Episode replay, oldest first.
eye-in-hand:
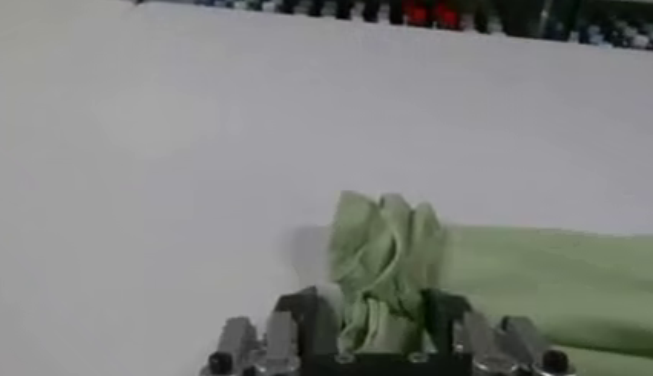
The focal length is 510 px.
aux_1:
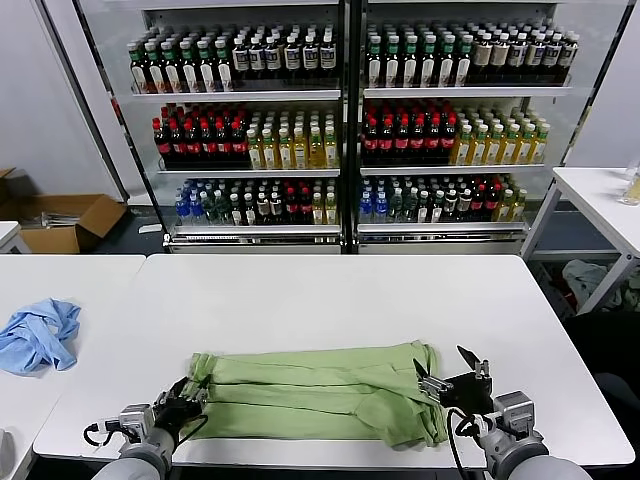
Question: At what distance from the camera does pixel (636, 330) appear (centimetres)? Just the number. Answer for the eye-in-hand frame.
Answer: 25.4

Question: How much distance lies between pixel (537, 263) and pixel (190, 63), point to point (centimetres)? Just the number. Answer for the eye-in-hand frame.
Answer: 35.0

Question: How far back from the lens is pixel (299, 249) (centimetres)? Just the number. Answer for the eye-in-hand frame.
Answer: 29.5

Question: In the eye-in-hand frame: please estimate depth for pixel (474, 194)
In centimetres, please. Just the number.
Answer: 34.2

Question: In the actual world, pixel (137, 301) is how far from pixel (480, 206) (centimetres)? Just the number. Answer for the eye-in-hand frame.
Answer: 21.6

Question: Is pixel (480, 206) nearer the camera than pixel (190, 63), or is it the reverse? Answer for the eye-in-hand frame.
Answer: pixel (480, 206)

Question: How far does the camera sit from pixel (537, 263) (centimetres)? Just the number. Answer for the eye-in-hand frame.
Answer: 28.8

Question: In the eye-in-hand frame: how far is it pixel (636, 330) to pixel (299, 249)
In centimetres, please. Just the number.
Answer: 18.4

